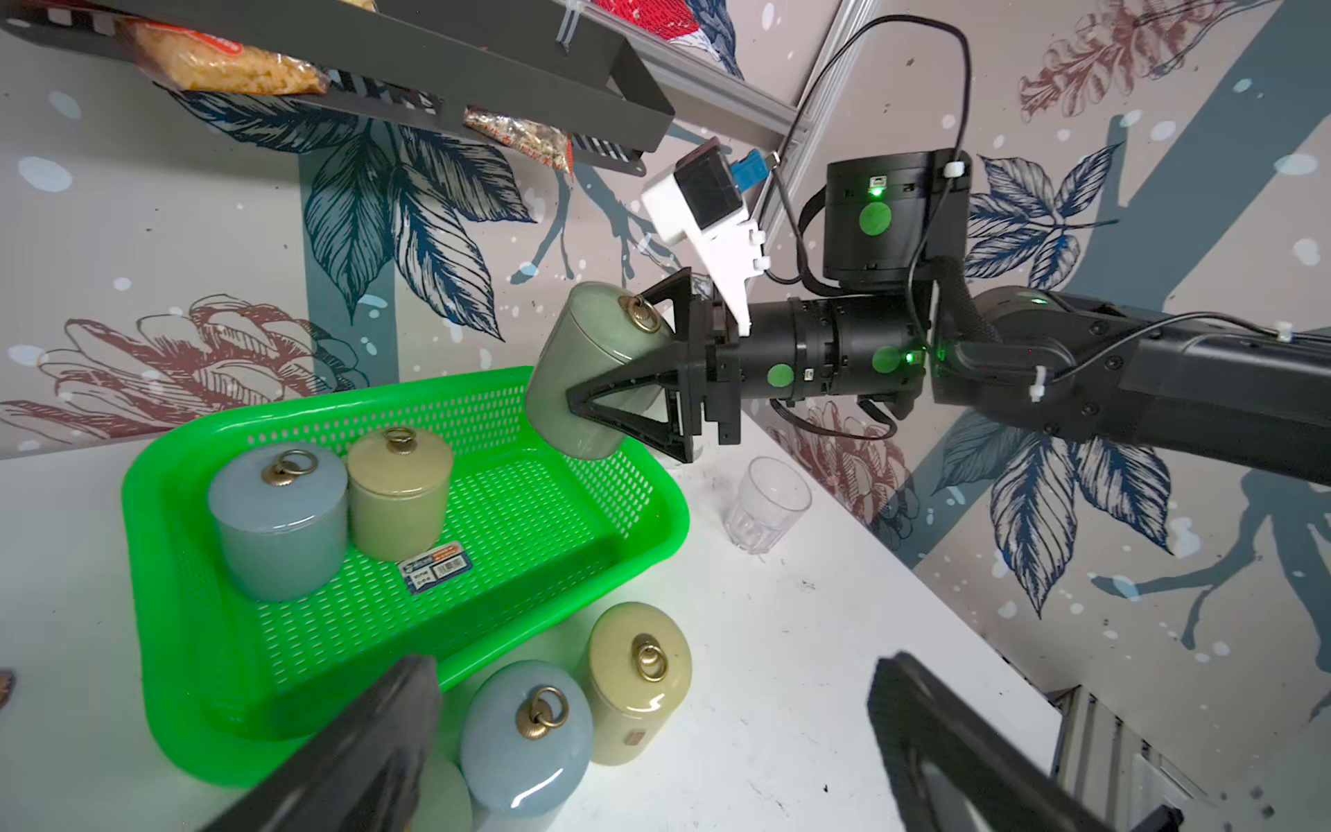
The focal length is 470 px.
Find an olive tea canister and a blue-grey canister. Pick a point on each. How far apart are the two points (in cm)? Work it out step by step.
Olive tea canister: pixel (399, 460), depth ≈ 38.3 cm
Blue-grey canister: pixel (279, 489), depth ≈ 32.9 cm
Gap across the image ≈ 5.6 cm
Depth gap = 38.3 - 32.9 = 5.4 cm
Straight-line distance = sqrt(gap across the image^2 + depth gap^2) = sqrt(5.6^2 + 5.4^2) = 7.8 cm
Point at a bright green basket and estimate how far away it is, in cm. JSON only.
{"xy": [251, 671], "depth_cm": 32.1}
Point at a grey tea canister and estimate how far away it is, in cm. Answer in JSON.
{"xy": [607, 331], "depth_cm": 27.2}
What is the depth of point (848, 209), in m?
0.249
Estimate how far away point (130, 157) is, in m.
0.361
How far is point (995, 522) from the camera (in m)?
0.656
